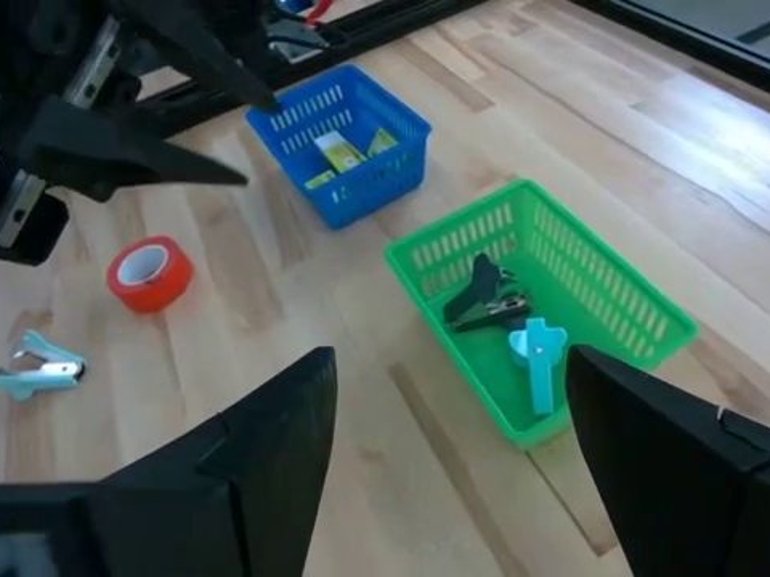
1. Would the green basket located at (x=597, y=298) remain out ahead of the end effector after it moves 400 mm forward?
No
2. What distance along the pointing axis separates the jaws from the red tape roll located at (x=151, y=266), in mm?
Approximately 311 mm
3. Is the green basket located at (x=597, y=298) left or right of the gripper, and by how much, in mm?
Right by 103 mm
